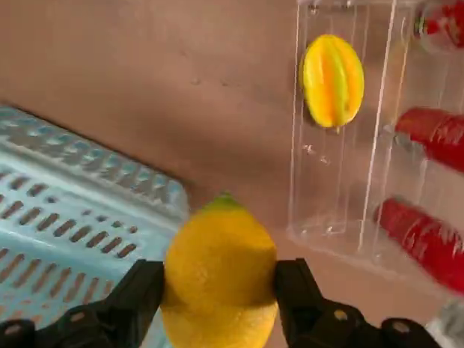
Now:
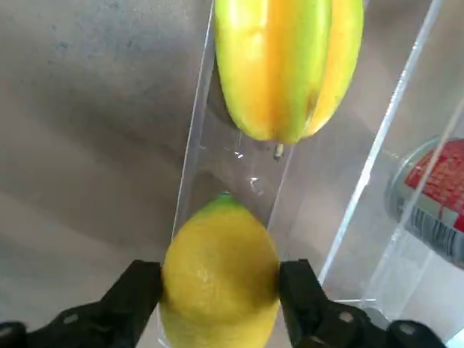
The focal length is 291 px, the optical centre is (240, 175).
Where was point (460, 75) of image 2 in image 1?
[432, 70]
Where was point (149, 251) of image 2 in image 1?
[280, 196]
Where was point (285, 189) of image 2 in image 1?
[345, 152]
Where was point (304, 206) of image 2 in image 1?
[357, 160]
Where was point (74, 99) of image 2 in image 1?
[244, 127]
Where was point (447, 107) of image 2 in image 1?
[430, 88]
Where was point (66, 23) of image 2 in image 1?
[240, 98]
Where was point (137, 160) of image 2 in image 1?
[271, 150]
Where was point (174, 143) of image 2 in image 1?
[286, 138]
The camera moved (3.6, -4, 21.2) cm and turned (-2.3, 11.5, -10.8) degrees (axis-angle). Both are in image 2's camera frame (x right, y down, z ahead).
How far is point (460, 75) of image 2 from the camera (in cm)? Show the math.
Match in image 1: (432, 70)
Lens distortion: small
Without the rotation = (432, 70) rotated by (2.3, -11.5, 10.8) degrees = (374, 98)
Shift in x = 374 − 460 = -86 px
Pixels from centre = 374 − 240 = 134 px
Depth = (focal length × move right − pixels from centre × move ahead) ÷ shift = (291 × 3.6 − 134 × 21.2) ÷ (-86) = (1047.6 − 2840.8) ÷ (-86) = -1793.2 ÷ (-86) = 20.9 cm
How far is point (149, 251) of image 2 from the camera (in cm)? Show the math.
Match in image 1: (280, 196)
Lens distortion: small
Without the rotation = (280, 196) rotated by (2.3, -11.5, 10.8) degrees = (218, 186)
Shift in x = 218 − 149 = 69 px
Pixels from centre = 218 − 240 = -22 px
Depth = (focal length × move right − pixels from centre × move ahead) ÷ shift = (291 × 3.6 − (-22) × 21.2) ÷ 69 = (1047.6 − (-466.4)) ÷ 69 = 1514 ÷ 69 = 21.9 cm
